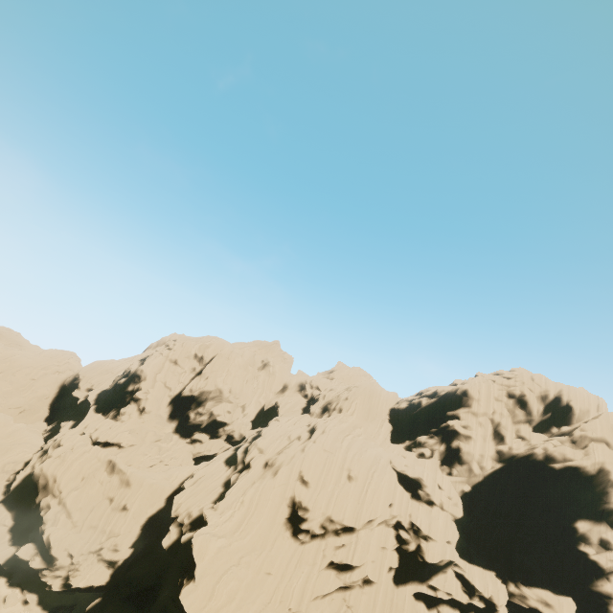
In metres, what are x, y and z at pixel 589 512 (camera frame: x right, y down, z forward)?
(37.75, 27.53, 40.88)

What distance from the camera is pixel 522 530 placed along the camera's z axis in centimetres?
4338

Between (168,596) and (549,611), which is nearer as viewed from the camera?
(168,596)

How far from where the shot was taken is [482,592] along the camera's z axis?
1570 inches

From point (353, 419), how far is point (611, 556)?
36.0m

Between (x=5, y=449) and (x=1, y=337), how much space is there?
36303 millimetres

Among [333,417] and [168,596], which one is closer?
[168,596]

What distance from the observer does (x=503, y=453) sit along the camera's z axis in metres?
44.2

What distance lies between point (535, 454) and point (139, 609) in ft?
173

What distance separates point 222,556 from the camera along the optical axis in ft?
102

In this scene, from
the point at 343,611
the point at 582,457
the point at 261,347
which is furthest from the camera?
the point at 261,347

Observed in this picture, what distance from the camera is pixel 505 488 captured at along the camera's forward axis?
44.0m

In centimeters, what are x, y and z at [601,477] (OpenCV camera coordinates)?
(3760, 2182, 3912)

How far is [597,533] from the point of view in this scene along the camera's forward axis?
132ft

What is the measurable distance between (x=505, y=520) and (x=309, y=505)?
3035cm

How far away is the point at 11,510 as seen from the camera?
4384cm

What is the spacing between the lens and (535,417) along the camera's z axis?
4519 centimetres

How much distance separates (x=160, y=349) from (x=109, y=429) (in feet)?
47.2

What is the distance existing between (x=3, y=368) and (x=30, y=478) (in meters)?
32.9

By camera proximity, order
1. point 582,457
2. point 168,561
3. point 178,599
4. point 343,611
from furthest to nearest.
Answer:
point 582,457 → point 168,561 → point 343,611 → point 178,599

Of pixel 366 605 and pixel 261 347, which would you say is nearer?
pixel 366 605

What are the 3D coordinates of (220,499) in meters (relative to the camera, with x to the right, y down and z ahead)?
(-10.85, 24.42, 38.78)

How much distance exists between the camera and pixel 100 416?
52406mm
